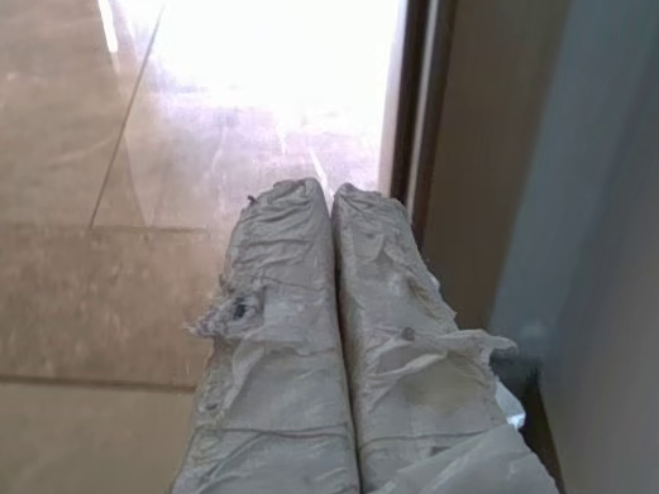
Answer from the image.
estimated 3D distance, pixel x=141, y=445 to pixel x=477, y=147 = 18.3 in
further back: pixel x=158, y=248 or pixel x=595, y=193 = pixel x=158, y=248
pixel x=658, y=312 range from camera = 22.3 in
